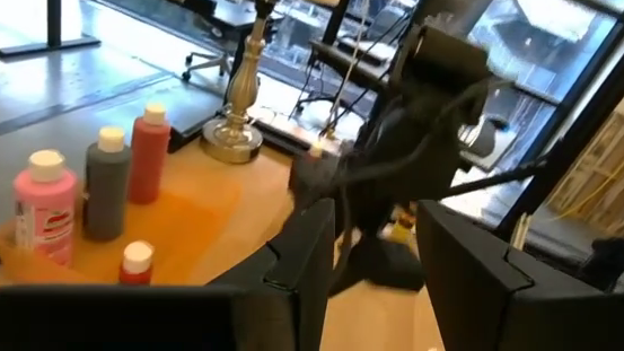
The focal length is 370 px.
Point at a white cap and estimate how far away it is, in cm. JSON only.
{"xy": [45, 159], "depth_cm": 36.5}
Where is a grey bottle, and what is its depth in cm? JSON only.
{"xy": [107, 152], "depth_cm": 43.9}
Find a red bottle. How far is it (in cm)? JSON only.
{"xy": [150, 131], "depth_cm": 52.2}
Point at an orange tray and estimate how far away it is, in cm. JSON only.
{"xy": [177, 226], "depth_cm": 56.9}
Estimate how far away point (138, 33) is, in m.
3.360
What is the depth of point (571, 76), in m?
3.308
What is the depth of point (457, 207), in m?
0.927
